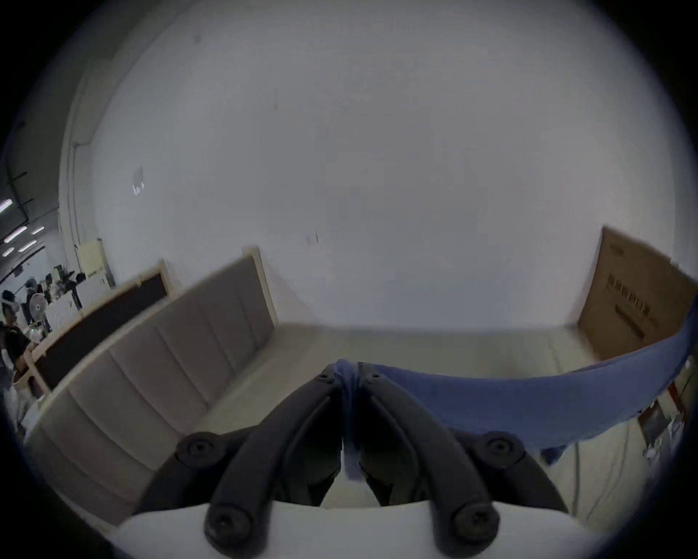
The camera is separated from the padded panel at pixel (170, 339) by 40.6 cm.
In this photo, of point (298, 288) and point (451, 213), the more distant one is point (298, 288).
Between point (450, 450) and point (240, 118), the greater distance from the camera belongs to point (240, 118).
